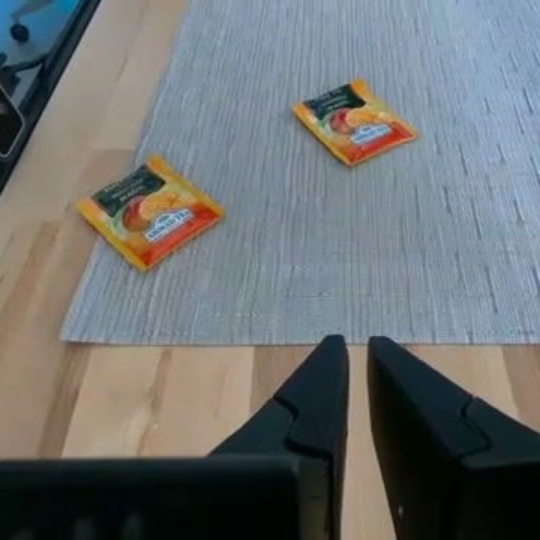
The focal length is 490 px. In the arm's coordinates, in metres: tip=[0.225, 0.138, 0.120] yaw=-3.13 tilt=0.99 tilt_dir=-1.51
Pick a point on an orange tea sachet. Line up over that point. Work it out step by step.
Orange tea sachet: at (150, 210)
Where the gripper would land: (365, 489)
Error right in the picture ~ -0.129 m
Error up in the picture ~ 0.164 m
Picture right, in the arm's axes = (cos(yaw), sin(yaw)) = (cos(-3.13), sin(-3.13)) = (-1.000, -0.012)
Picture up, in the arm's axes = (-sin(yaw), cos(yaw)) = (0.012, -1.000)
Move = error right * picture right + error up * picture up = -0.129 * (-1.000, -0.012) + 0.164 * (0.012, -1.000) = (0.131, -0.162) m
New position = tip + move = (0.225, 0.138) + (0.131, -0.162) = (0.356, -0.024) m
Distance to move = sqrt(0.131**2 + (-0.162)**2) = 0.208 m
Lined up before moving (within 0.02 m)? 0.208 >= 0.02, so no
